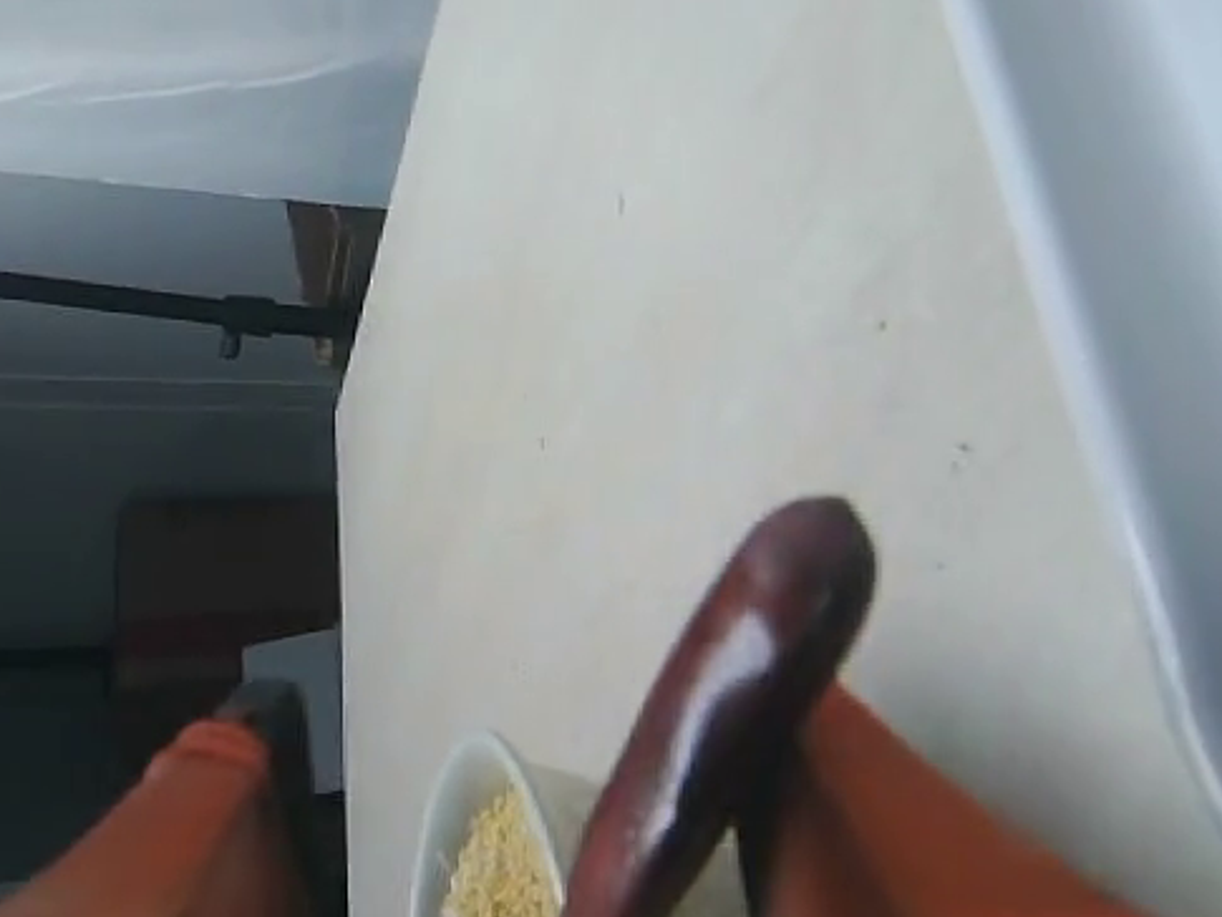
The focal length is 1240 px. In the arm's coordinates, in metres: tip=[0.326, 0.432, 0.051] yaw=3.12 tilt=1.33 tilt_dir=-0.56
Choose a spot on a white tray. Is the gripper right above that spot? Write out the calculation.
White tray: at (1132, 13)
Where the gripper would land: (1128, 772)
Gap right in the image ≈ 0.011 m
Gap up in the image ≈ 0.085 m
Image right, in the arm's axes = (cos(yaw), sin(yaw)) = (cos(3.12), sin(3.12)) = (-1.000, 0.022)
Image up, in the arm's axes = (-sin(yaw), cos(yaw)) = (-0.022, -1.000)
Move = gap right * image right + gap up * image up = 0.011 * (-1.000, 0.022) + 0.085 * (-0.022, -1.000) = (-0.013, -0.085) m
New position = tip + move = (0.326, 0.432) + (-0.013, -0.085) = (0.313, 0.347) m
Length of the move = sqrt((-0.013)^2 + (-0.085)^2) = 0.086 m
Lined up (within 0.02 m)? 0.086 >= 0.02, so no
